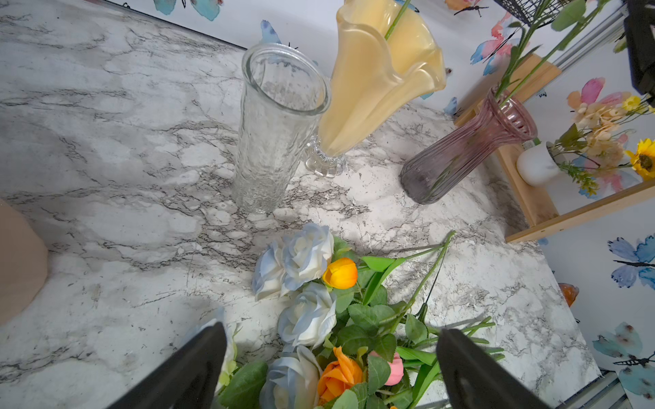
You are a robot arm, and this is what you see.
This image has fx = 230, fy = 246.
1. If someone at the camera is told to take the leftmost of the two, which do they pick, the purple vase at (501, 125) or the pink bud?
the pink bud
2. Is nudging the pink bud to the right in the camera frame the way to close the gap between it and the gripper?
no
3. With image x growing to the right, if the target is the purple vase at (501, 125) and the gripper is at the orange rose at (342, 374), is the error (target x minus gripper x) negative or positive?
positive
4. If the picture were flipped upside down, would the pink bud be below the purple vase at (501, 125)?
no
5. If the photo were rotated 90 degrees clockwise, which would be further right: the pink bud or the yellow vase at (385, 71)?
the yellow vase
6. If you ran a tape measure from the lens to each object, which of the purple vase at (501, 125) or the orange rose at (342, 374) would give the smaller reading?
the orange rose
